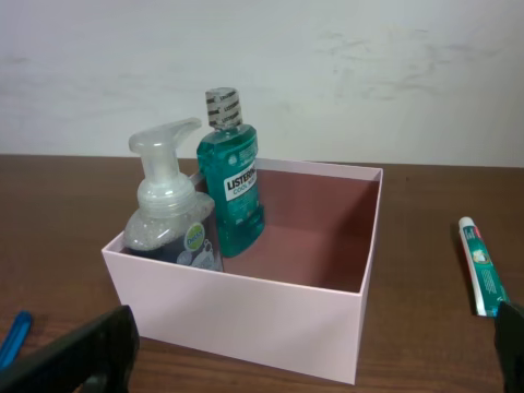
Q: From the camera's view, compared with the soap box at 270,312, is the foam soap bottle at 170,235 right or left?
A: left
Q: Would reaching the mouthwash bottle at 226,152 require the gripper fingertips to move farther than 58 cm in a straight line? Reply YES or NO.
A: NO
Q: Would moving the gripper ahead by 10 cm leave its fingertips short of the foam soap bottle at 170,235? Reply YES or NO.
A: YES
